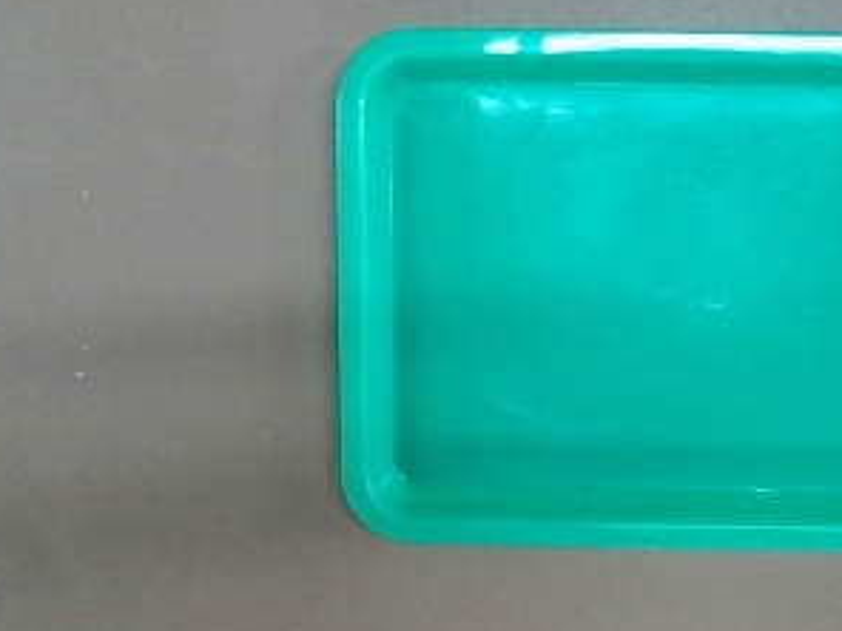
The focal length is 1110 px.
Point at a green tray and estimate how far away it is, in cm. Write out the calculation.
Position in the image: (672, 277)
Edges: (667, 547), (675, 36)
Apparent size = √((675 − 667)² + (547 − 36)²) = 511 px
True size ≈ 26.1 cm
Distance = focal length × true size / apparent size = 1110 × 26.1 / 511 = 56.7 cm
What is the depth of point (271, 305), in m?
0.59
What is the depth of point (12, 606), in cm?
62.1
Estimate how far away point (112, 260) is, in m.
0.59
